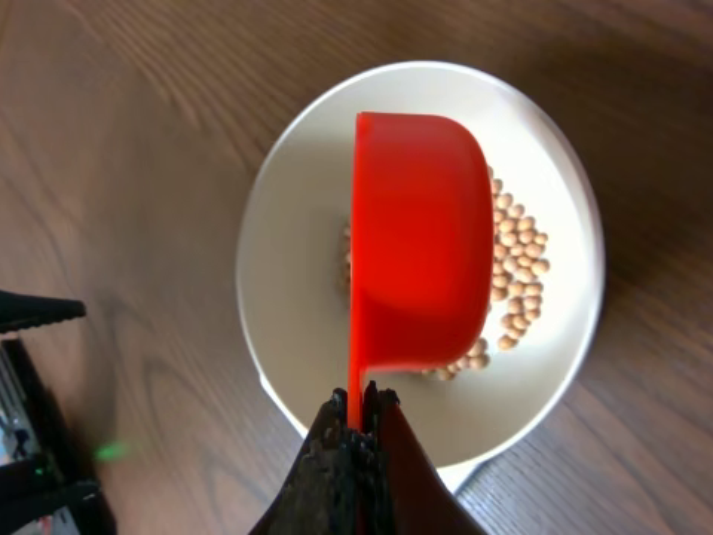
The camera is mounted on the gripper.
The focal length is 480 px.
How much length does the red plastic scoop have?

5.4 centimeters, roughly.

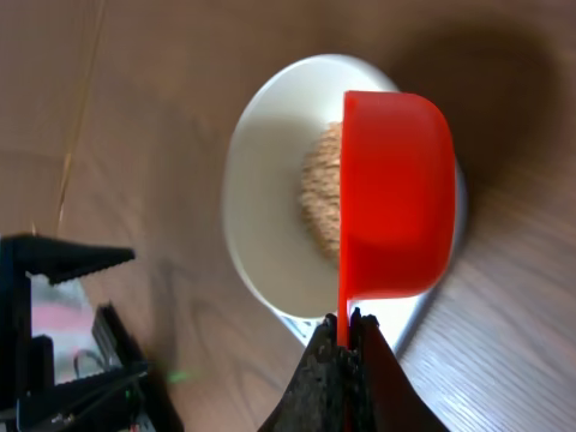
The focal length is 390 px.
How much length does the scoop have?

5.4 centimeters, roughly.

